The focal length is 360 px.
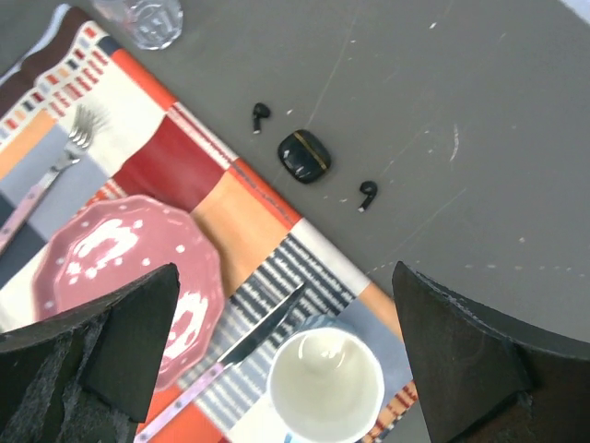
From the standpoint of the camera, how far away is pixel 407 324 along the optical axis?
0.132 metres

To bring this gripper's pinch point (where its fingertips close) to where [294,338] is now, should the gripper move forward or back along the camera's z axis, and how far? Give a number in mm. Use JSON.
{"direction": "forward", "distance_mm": 109}

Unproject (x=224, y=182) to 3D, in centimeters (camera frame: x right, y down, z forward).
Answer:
(-7.4, -4.4, 37.9)

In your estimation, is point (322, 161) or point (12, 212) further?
point (12, 212)

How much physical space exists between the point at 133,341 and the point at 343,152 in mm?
317

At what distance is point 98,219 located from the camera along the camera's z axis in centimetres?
37.4

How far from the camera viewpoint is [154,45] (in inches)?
15.75

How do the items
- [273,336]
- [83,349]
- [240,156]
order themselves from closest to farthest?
[83,349] < [273,336] < [240,156]

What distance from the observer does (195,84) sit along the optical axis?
401mm

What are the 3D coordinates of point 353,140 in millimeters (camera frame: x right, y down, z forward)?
(63, -90, 387)

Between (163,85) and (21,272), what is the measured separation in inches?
10.00

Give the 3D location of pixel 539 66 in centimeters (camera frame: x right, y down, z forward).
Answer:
(26.7, -17.1, 38.8)

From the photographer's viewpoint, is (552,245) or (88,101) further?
(88,101)

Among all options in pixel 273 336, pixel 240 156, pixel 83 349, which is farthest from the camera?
pixel 240 156

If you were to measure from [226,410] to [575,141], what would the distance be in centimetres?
45.8

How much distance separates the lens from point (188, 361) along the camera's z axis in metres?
0.350

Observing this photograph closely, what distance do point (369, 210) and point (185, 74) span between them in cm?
25.4

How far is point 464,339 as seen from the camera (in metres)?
0.090

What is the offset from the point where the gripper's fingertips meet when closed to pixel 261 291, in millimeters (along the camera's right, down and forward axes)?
(-31, 48, 221)

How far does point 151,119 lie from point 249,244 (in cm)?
17.3

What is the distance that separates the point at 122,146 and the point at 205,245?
0.149 m

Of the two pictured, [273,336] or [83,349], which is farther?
[273,336]

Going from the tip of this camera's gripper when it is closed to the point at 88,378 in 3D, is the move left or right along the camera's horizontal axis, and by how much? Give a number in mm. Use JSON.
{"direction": "left", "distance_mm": 44}

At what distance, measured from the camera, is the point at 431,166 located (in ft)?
1.250

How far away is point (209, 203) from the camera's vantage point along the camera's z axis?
0.382 m

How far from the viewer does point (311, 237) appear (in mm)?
363

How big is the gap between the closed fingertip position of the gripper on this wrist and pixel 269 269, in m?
0.227
